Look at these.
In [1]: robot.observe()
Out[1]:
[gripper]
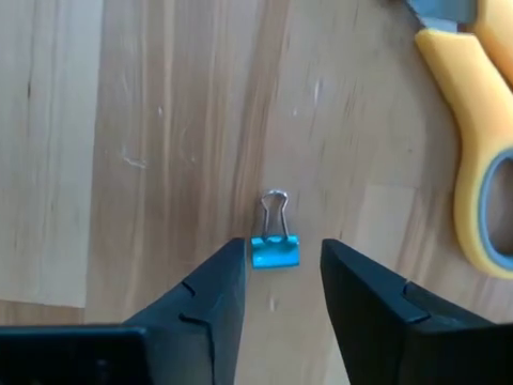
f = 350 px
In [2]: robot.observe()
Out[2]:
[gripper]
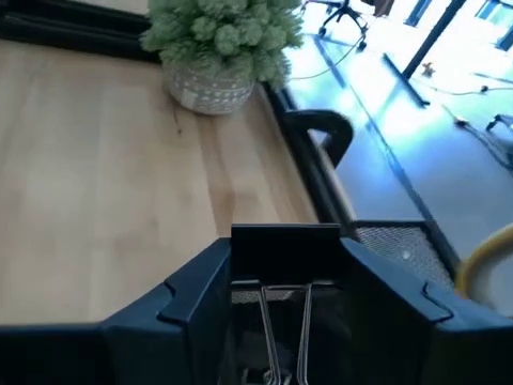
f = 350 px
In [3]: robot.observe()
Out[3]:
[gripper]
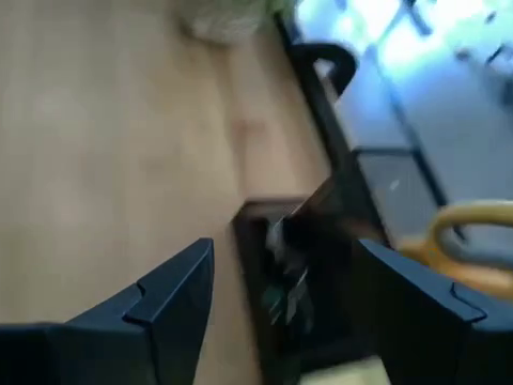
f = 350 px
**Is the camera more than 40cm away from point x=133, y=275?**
Nope

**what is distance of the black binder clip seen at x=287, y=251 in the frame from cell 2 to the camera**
10.8cm

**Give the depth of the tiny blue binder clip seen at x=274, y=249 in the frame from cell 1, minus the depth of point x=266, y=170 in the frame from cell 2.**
-22.5cm

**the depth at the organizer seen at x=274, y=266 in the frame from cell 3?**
24.2cm

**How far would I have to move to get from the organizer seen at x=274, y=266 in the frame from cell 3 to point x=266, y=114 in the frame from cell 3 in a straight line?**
16.3cm

